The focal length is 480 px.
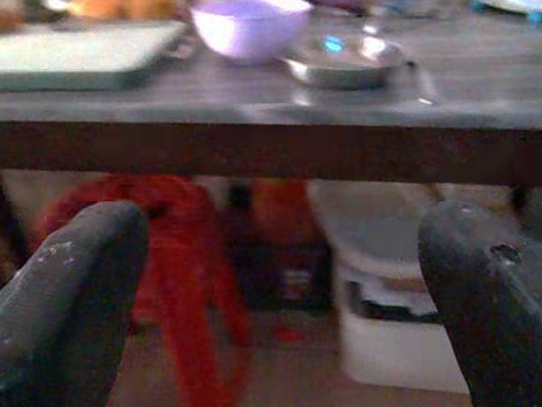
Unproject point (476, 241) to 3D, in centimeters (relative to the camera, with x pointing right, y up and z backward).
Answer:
(3.6, -0.7, -8.4)

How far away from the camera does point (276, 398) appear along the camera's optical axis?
3.008 ft

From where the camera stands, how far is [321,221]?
3.065ft

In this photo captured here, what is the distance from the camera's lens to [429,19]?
0.730 meters

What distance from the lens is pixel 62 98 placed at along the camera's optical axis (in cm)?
43.2

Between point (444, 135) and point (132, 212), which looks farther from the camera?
point (444, 135)

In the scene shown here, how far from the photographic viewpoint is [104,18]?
2.305 feet

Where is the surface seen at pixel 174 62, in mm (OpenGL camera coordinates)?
(-108, 157, -520)

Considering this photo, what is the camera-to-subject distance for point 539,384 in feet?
0.213

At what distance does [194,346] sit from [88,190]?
0.291 m

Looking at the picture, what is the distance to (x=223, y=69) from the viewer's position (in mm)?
488

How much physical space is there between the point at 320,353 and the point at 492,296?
3.180ft

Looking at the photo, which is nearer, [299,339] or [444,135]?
[444,135]

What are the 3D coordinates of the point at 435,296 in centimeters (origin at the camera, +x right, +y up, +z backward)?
(3.3, -1.9, -9.7)

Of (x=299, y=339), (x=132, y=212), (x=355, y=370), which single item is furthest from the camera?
(x=299, y=339)

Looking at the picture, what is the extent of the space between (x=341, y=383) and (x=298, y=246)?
11.32 inches

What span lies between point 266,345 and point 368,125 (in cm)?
71.6

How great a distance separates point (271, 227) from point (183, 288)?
0.375 m

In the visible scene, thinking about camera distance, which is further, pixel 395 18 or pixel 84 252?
pixel 395 18

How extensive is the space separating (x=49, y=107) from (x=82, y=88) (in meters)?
0.042

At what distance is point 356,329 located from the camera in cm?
83.8

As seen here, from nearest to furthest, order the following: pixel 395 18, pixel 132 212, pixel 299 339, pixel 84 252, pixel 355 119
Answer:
pixel 84 252 → pixel 132 212 → pixel 355 119 → pixel 395 18 → pixel 299 339

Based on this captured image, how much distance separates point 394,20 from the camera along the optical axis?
0.719 m
